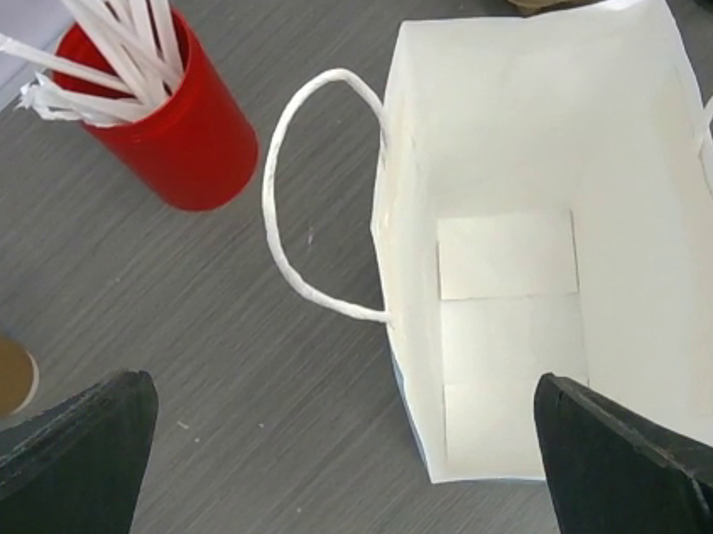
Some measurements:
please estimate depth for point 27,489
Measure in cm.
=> That's 9.0 centimeters.
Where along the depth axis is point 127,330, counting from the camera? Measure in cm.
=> 57.3 centimeters.
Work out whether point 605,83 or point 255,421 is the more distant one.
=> It would be point 255,421.
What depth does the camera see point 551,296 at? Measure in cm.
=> Approximately 52.6 centimeters.
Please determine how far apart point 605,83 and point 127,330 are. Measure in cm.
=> Close to 42.7 centimeters.
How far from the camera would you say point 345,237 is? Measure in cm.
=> Approximately 56.7 centimeters.
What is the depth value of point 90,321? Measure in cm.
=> 58.1 centimeters or so.
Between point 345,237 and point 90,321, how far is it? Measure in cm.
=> Best guess: 23.7 centimeters.
